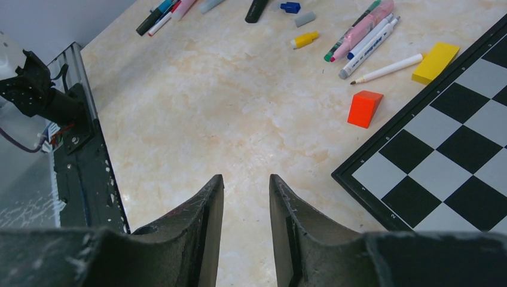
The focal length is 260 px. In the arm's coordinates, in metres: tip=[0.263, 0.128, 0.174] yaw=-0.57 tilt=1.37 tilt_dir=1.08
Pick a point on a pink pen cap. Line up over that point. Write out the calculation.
Pink pen cap: at (365, 26)
Going straight down, the gripper lands at: (303, 229)
Gap right in the image: about 0.110 m
Gap up in the image: about 0.244 m
Image right, in the arm's axes = (cos(yaw), sin(yaw)) = (cos(-0.57), sin(-0.57)) = (0.842, -0.540)
Image up, in the arm's axes = (-sin(yaw), cos(yaw)) = (0.540, 0.842)
Move = gap right * image right + gap up * image up = 0.110 * (0.842, -0.540) + 0.244 * (0.540, 0.842) = (0.224, 0.146) m
Target = tip + move = (0.263, 0.128) + (0.224, 0.146) = (0.487, 0.274) m
Length of the move = sqrt(0.224^2 + 0.146^2) = 0.267 m
Already lined up (within 0.02 m)? 0.267 >= 0.02, so no
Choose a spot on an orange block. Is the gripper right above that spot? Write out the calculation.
Orange block: at (366, 98)
Going straight down, the gripper lands at: (303, 229)
Gap right in the image: about 0.089 m
Gap up in the image: about 0.131 m
Image right, in the arm's axes = (cos(yaw), sin(yaw)) = (cos(-0.57), sin(-0.57)) = (0.842, -0.540)
Image up, in the arm's axes = (-sin(yaw), cos(yaw)) = (0.540, 0.842)
Move = gap right * image right + gap up * image up = 0.089 * (0.842, -0.540) + 0.131 * (0.540, 0.842) = (0.146, 0.062) m
Target = tip + move = (0.263, 0.128) + (0.146, 0.062) = (0.409, 0.190) m
Length of the move = sqrt(0.146^2 + 0.062^2) = 0.159 m
Lined up (within 0.02 m)? 0.159 >= 0.02, so no
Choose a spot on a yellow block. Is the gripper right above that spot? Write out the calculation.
Yellow block: at (440, 56)
Going straight down, the gripper lands at: (303, 229)
Gap right in the image: about 0.177 m
Gap up in the image: about 0.173 m
Image right, in the arm's axes = (cos(yaw), sin(yaw)) = (cos(-0.57), sin(-0.57)) = (0.842, -0.540)
Image up, in the arm's axes = (-sin(yaw), cos(yaw)) = (0.540, 0.842)
Move = gap right * image right + gap up * image up = 0.177 * (0.842, -0.540) + 0.173 * (0.540, 0.842) = (0.242, 0.050) m
Target = tip + move = (0.263, 0.128) + (0.242, 0.050) = (0.505, 0.178) m
Length of the move = sqrt(0.242^2 + 0.050^2) = 0.247 m
Lined up (within 0.02 m)? 0.247 >= 0.02, so no
